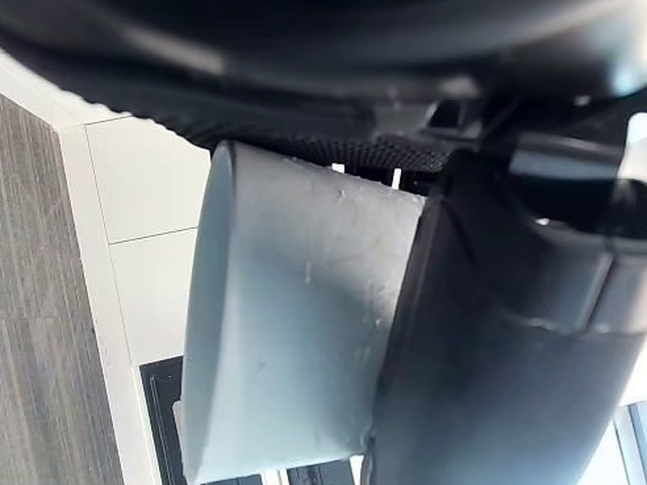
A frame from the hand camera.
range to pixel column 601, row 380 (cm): 5.4
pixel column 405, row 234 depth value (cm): 9.0
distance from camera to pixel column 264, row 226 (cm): 8.1
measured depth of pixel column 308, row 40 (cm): 4.8
